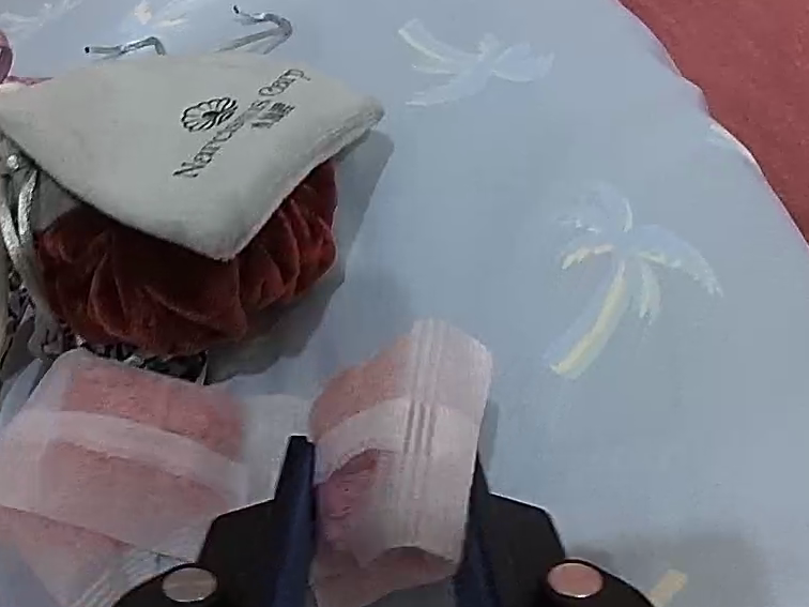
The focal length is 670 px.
In a swap of the red velvet scrunchie located at (118, 283) and the pink foam wrapper located at (397, 423), is the red velvet scrunchie located at (118, 283)'s trip across the image toward the left or right?
[A] right [B] left
[A]
If a cloth were dragged sideways across the view toward the left, which would be the final one it met, the pink foam wrapper located at (397, 423) or the red velvet scrunchie located at (118, 283)?
[A] the pink foam wrapper [B] the red velvet scrunchie
[B]
If this photo were turned upside down, which would then appear higher in it: the red velvet scrunchie located at (118, 283) or the pink foam wrapper located at (397, 423)?
[A] the red velvet scrunchie [B] the pink foam wrapper
[B]
